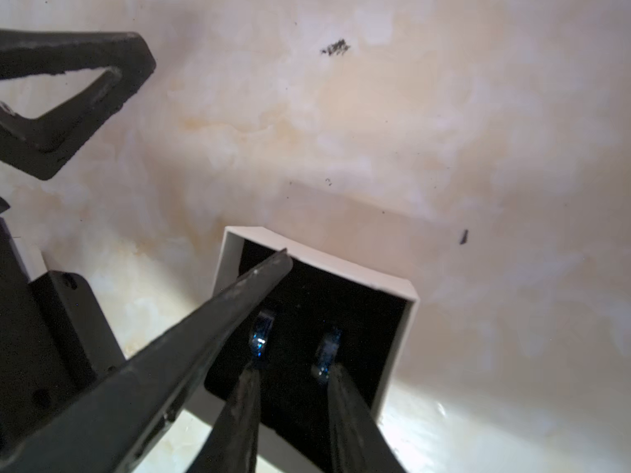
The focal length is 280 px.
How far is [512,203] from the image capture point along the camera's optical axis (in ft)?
0.378

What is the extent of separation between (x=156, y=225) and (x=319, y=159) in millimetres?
102

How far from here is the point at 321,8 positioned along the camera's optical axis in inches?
5.21

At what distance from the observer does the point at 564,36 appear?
0.110 m

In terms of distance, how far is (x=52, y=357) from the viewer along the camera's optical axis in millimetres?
89

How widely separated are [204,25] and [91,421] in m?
0.174

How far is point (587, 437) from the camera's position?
11.1 cm

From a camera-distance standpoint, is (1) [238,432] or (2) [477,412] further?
(2) [477,412]

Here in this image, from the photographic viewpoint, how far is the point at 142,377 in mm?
62

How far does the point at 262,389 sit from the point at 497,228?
11.2 cm

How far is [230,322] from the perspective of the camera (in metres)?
0.076

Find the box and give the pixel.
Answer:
[337, 270]

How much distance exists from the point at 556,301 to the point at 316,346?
0.299 feet

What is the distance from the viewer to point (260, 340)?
115 mm

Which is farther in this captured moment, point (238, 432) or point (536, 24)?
point (536, 24)

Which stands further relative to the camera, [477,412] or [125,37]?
[477,412]

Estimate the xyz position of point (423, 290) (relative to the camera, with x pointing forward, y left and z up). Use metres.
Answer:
(0.123, -0.045, -0.021)

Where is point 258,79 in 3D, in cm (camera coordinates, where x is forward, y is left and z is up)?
(14.1, 3.0, 7.7)
